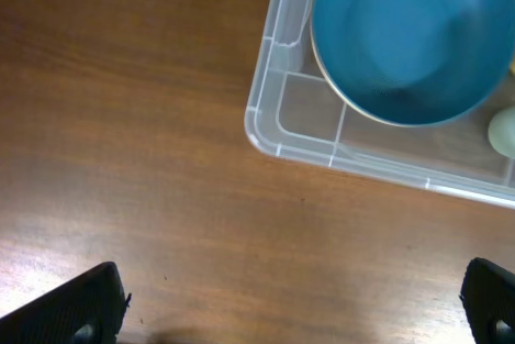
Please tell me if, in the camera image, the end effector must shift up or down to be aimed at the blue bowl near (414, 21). Up from the camera's view.
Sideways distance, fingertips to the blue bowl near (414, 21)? About 12.7 cm to the right.
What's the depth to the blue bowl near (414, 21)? 38.6 cm from the camera.
